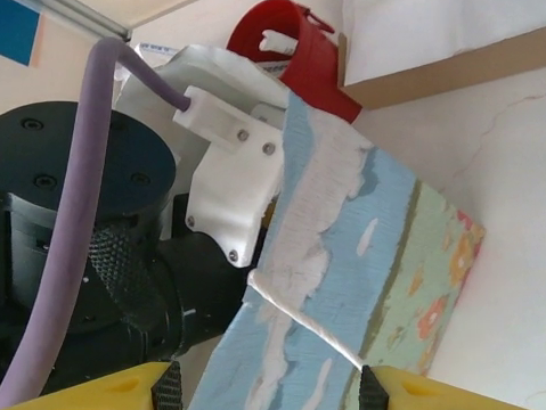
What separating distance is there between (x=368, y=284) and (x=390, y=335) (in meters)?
0.060

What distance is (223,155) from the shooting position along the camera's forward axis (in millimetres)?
224

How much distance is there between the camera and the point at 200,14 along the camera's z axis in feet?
2.271

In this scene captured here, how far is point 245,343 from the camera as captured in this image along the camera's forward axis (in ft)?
0.571

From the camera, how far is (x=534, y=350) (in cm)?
31.6

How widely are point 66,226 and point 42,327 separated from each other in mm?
23

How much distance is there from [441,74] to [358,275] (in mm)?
230

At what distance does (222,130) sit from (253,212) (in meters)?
0.043

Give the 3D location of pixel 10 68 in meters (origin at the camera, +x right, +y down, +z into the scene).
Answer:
(-0.439, -0.228, 0.746)

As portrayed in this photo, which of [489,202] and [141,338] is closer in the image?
[141,338]

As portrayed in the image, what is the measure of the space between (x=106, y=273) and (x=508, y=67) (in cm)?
35.1

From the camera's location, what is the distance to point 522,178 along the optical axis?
0.349 m

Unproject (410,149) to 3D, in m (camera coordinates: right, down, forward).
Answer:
(0.126, -0.050, 0.415)

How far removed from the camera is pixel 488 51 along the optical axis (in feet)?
1.130

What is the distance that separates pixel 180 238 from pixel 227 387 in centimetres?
8.3

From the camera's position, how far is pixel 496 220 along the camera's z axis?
35.3 cm

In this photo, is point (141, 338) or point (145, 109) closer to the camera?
point (141, 338)

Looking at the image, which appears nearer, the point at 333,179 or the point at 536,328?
the point at 333,179

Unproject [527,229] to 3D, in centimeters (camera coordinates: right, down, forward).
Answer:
(19.1, 1.9, 33.8)

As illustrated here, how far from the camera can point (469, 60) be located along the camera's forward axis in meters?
0.356

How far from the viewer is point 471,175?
1.226 ft

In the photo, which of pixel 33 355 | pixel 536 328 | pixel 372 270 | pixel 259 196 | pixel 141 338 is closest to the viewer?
pixel 33 355

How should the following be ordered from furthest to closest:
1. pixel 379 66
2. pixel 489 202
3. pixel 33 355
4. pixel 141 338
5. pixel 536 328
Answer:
pixel 379 66, pixel 489 202, pixel 536 328, pixel 141 338, pixel 33 355
